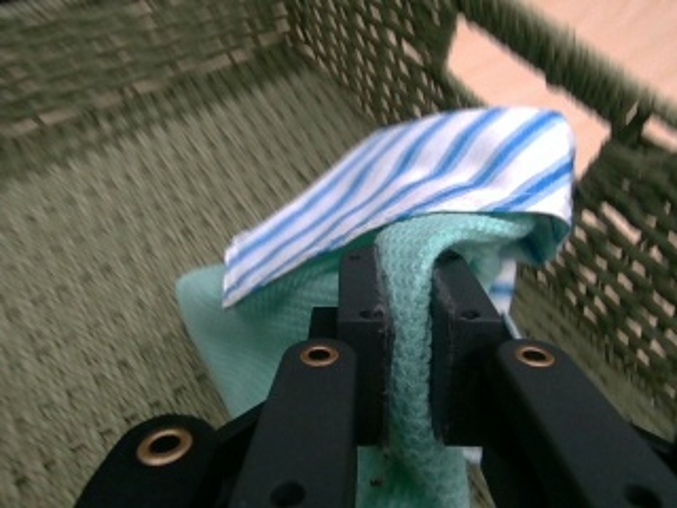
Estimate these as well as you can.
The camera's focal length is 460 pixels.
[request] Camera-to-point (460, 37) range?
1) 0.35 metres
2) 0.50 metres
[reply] 1) 0.35 metres
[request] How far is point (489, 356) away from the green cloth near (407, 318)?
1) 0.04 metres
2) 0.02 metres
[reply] 2) 0.02 metres
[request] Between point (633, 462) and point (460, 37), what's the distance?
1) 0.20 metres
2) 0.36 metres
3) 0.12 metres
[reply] 2) 0.36 metres
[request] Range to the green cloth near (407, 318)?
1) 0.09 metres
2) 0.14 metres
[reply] 1) 0.09 metres
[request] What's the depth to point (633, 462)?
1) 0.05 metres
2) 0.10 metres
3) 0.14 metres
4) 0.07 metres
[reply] 1) 0.05 metres
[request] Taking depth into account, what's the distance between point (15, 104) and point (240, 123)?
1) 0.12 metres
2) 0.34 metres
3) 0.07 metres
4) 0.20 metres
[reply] 1) 0.12 metres
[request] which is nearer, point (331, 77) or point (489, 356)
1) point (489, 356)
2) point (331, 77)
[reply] 1) point (489, 356)
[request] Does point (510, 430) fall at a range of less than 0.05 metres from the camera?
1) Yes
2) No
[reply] 2) No
